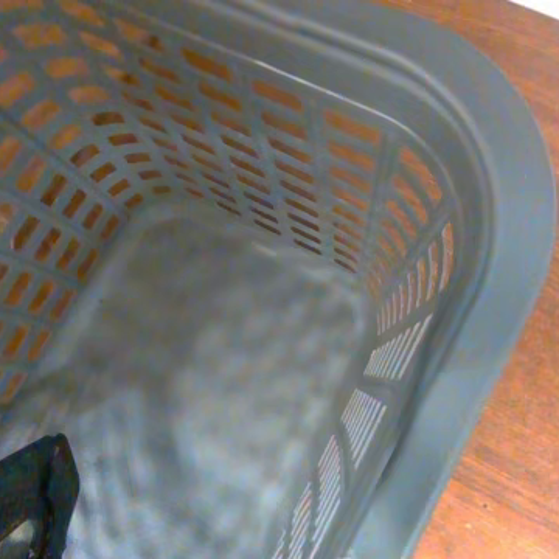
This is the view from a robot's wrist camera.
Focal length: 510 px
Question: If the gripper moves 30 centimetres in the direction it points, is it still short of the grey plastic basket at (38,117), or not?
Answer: No

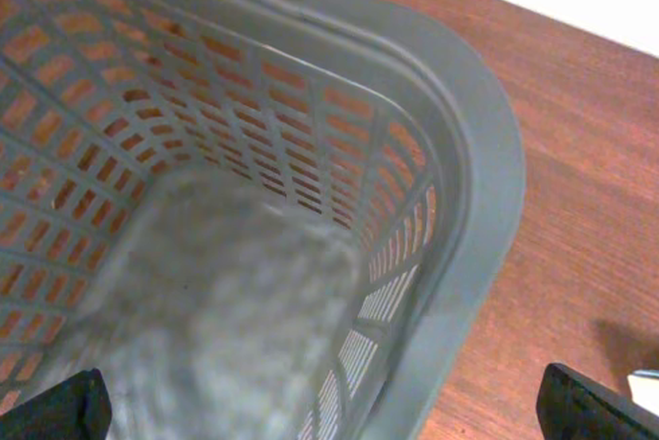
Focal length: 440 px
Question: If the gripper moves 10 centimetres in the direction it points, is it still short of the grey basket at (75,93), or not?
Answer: Yes

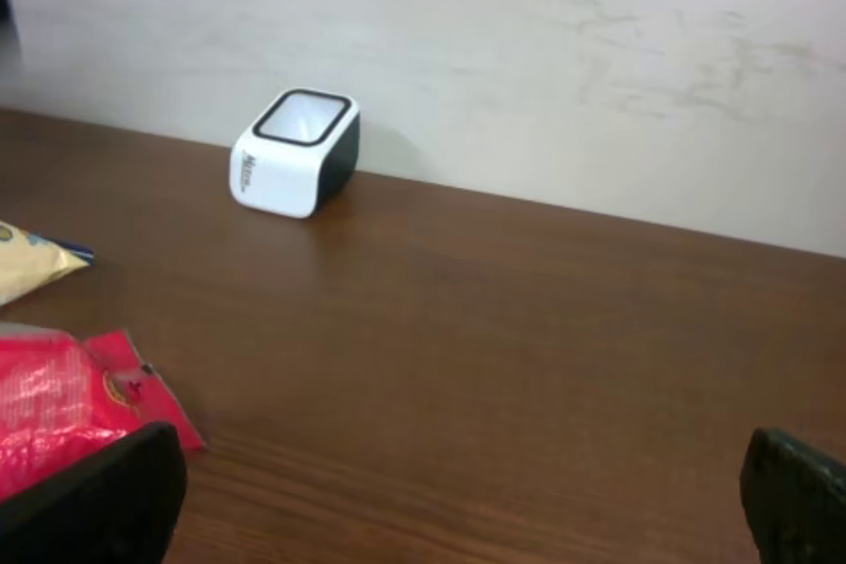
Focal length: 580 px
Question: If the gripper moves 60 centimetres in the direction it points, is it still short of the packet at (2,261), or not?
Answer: No

